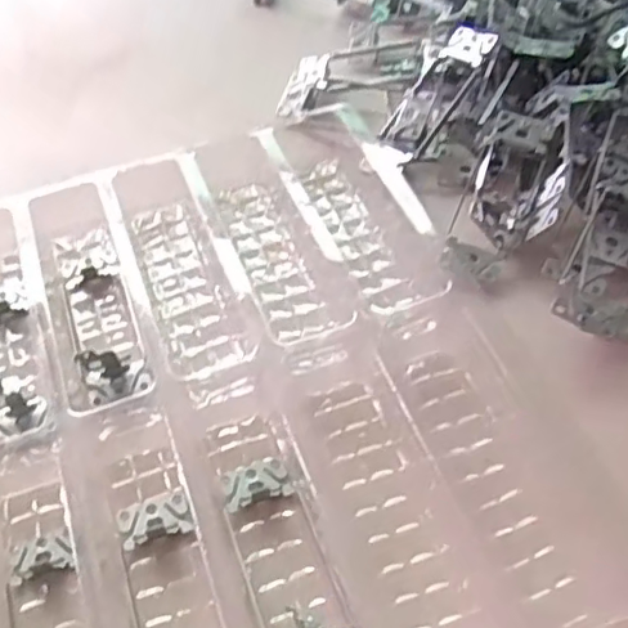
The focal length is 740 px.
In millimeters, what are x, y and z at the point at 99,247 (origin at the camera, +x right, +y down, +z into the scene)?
(-128, -39, 438)

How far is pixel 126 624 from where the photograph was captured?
1.020 ft

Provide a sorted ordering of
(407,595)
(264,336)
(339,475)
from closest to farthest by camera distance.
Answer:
(407,595) → (339,475) → (264,336)

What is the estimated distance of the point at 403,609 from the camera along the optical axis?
0.313 m

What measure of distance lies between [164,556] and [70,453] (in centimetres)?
7.4

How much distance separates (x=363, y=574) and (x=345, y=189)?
0.242m

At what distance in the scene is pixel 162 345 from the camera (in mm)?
401

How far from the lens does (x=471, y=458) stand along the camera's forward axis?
1.170 ft

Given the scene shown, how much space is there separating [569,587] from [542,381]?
0.106m

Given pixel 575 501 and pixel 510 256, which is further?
pixel 510 256

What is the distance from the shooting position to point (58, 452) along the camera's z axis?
36.0cm

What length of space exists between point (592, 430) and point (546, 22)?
264 millimetres

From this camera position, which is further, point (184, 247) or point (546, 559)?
point (184, 247)

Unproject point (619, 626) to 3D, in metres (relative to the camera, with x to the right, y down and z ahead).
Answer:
(0.124, 0.127, 0.305)

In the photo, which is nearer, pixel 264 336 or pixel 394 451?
pixel 394 451

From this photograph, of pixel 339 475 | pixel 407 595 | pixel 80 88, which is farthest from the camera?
pixel 80 88

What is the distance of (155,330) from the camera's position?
40.6 centimetres

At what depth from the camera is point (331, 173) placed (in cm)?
48.2

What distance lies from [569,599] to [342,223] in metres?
0.240

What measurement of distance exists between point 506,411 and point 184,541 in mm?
169

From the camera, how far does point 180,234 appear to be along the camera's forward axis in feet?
1.454

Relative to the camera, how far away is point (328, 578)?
1.053 feet

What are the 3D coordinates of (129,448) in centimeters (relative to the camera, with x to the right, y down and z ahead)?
(-9.3, 6.7, 36.5)
